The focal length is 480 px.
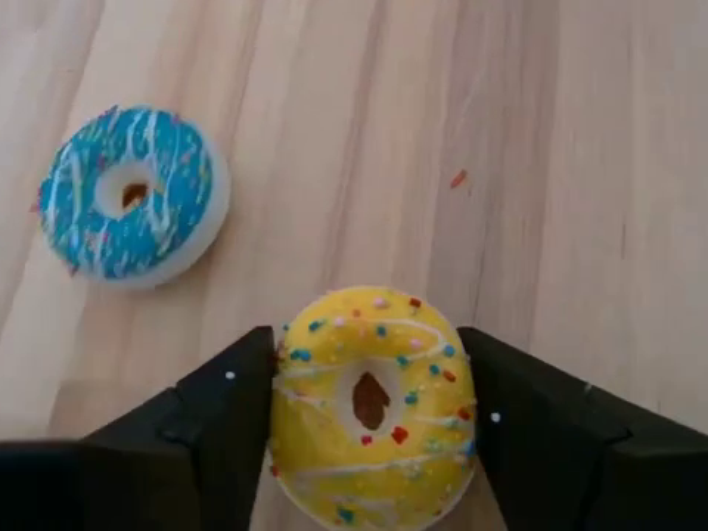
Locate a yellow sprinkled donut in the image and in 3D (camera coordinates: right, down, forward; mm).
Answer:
(372, 406), at (3, 27, 93)

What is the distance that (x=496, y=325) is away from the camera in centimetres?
11.1

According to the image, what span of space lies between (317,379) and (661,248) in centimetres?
8.4

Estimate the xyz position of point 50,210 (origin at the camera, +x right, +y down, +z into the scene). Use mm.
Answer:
(-73, -13, 109)

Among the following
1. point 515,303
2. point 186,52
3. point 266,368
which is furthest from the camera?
point 186,52

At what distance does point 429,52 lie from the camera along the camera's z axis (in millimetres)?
134

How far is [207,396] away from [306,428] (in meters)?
0.025

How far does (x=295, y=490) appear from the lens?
0.292 ft

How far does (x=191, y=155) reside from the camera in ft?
0.367

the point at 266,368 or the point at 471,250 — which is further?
the point at 471,250

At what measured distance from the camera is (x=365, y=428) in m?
0.089

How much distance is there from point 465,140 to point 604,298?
0.165 feet

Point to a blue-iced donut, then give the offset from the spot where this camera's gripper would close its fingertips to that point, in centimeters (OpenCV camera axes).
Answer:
(132, 192), offset (-5.7, -3.8, 0.3)

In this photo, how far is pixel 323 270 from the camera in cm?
11.8

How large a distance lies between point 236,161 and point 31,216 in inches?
2.44

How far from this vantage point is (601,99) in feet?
0.411

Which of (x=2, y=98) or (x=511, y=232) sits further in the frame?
(x=2, y=98)

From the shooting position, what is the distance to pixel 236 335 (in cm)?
11.5

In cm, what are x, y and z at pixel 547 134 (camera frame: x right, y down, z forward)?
(4.9, -3.3, 12.4)
